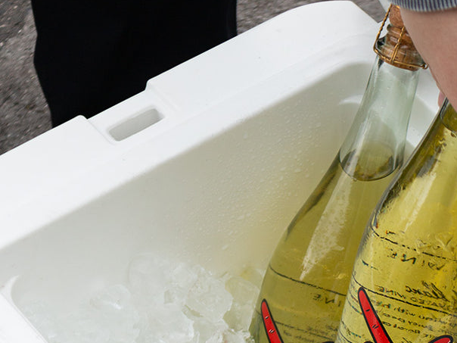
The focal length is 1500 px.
Q1. I want to know how far the gold foil bottle cap at column 396, row 43 is from the yellow sparkling wine at column 424, row 310. In m, please. Answer in JSON.
A1. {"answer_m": 0.171}

Q2. Estimate the camera's range to the gold foil bottle cap at column 396, row 43. In m, please. Answer in JSON.
A2. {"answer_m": 0.920}

